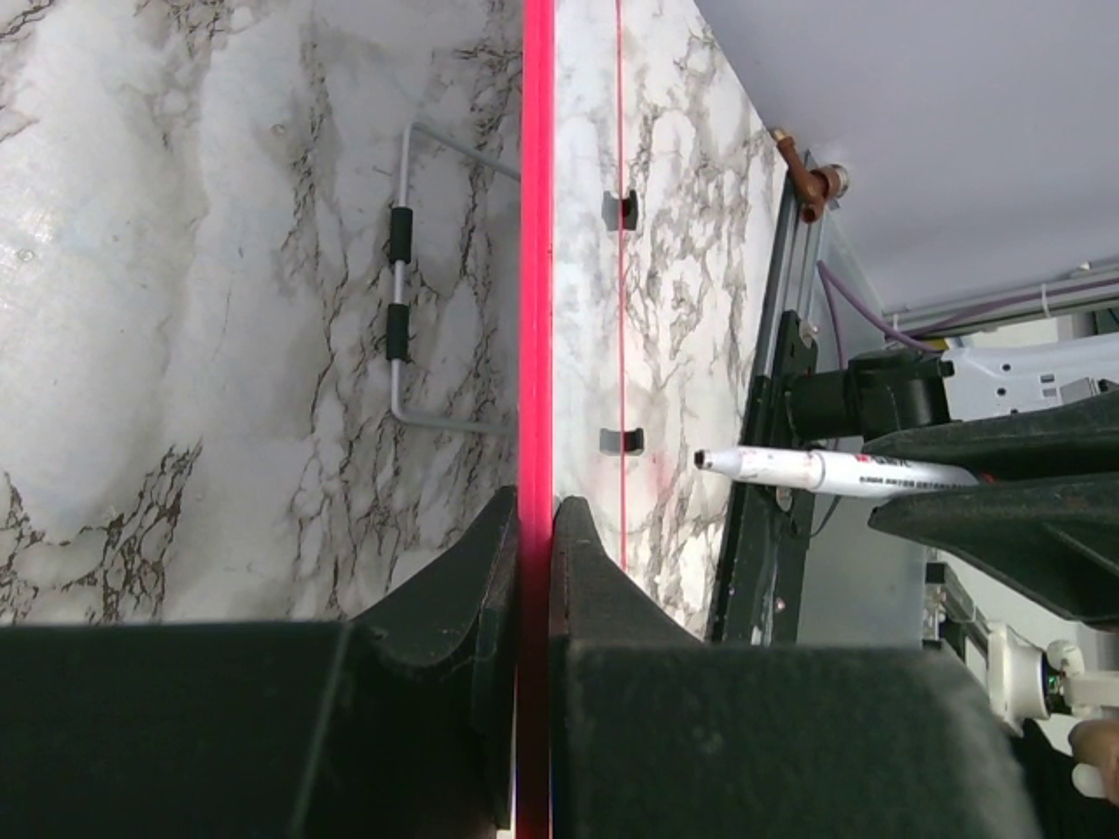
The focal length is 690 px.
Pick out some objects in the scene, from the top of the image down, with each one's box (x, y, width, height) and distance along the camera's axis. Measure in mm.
black plastic clip: [601, 189, 37, 43]; 472 mm
black plastic clip: [600, 428, 45, 26]; 441 mm

